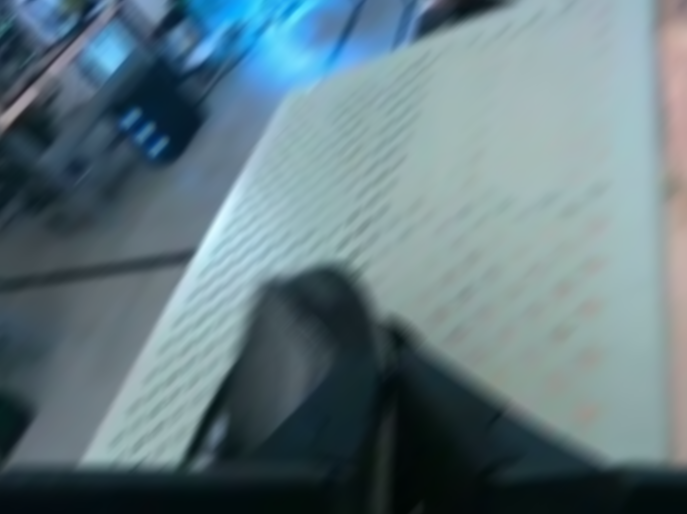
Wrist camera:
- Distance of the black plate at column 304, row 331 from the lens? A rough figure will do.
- About 12 centimeters
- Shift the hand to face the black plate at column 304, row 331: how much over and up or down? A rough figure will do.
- 2 centimeters left; 0 centimeters up
